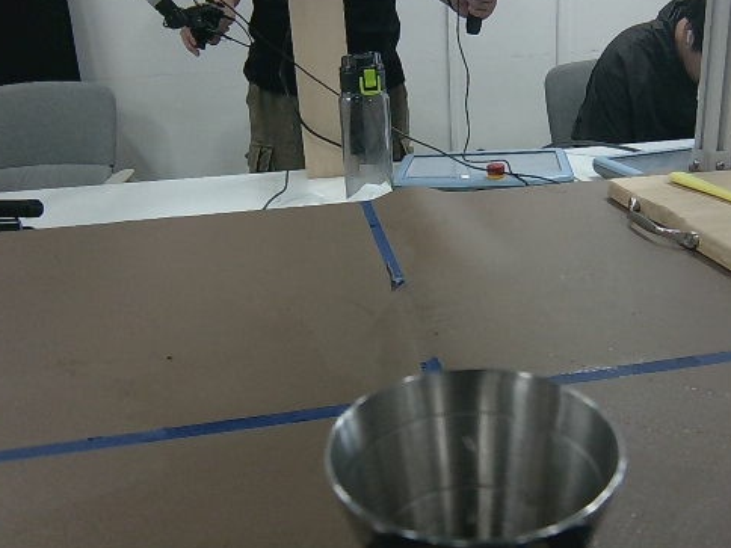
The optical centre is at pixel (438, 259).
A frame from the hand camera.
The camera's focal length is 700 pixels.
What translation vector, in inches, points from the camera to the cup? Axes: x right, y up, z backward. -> 0.3, -1.7, -5.6
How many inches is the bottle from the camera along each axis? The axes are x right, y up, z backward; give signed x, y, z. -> -3.8, 7.8, -36.9
